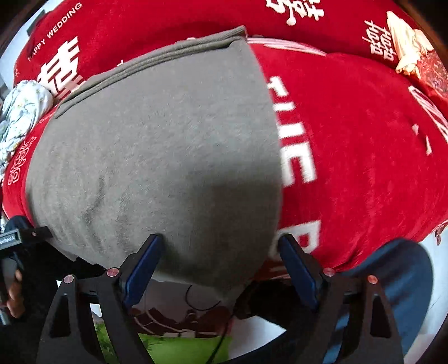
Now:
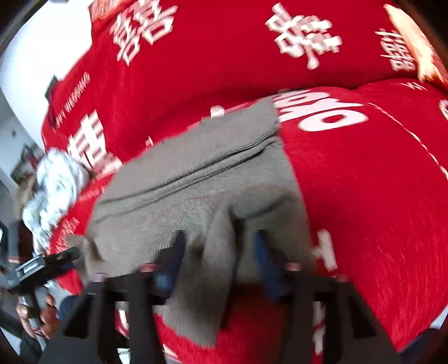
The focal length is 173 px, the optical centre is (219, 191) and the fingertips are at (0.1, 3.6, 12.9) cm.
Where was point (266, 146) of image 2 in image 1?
[232, 41]
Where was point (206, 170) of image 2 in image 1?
[167, 54]
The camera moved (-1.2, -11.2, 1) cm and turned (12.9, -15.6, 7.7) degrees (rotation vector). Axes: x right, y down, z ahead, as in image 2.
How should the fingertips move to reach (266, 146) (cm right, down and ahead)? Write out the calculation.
Match in image 1: (232, 41)
Lens distortion: too large to triangulate
Depth by eye ~ 19.1 cm
Right of the camera ~ 5.5 cm
Down from the camera ~ -5.2 cm
From the fingertips = (right, down, depth) - fingertips = (5.5, -5.2, 19.1) - (0.1, 3.6, 12.9) = (5.4, -8.8, 6.2) cm
Would the fingertips close on that exact spot? no
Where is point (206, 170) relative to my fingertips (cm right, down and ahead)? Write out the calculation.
Match in image 1: (167, 54)
Lens distortion: too large to triangulate
Depth by eye ~ 21.3 cm
Right of the camera = (x - centre x) * depth / focal length = (206 - 219) * 21.3 / 173 = -1.6 cm
Down from the camera = (y - centre y) * depth / focal length = (170 - 191) * 21.3 / 173 = -2.6 cm
From the fingertips = (right, down, depth) - fingertips = (-1.6, -2.6, 21.3) - (0.1, 3.6, 12.9) = (-1.7, -6.2, 8.4) cm
Would the fingertips close on that exact spot? no
